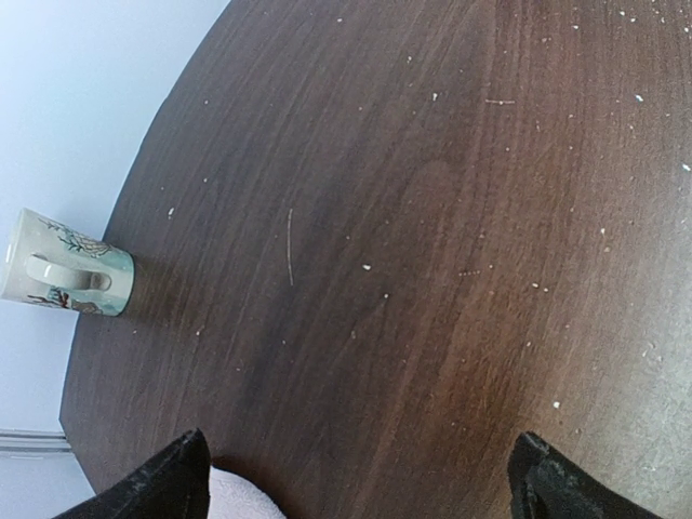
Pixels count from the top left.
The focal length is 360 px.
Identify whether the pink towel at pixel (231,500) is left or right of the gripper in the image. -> left
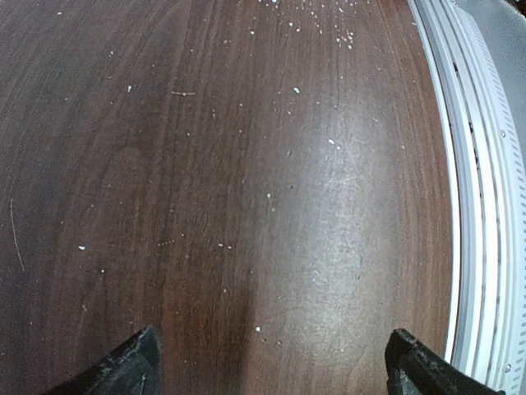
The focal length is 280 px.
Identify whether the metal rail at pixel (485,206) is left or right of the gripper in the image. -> right
